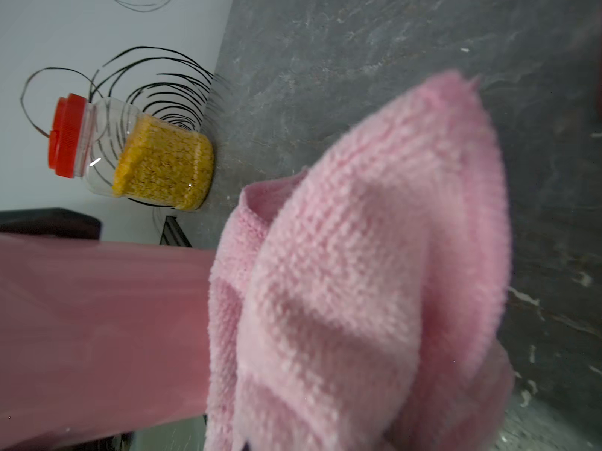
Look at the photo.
Say the depth of the point at (526, 383). I need it in centimeters. 11.7 cm
please estimate depth for the point at (84, 69)
I need it in centimeters. 46.1 cm
From the camera's point of view, which is nearer: the point at (160, 96) or the point at (60, 157)? the point at (60, 157)
How far back from the lens is the point at (78, 130) in centimeters? 33.1 cm
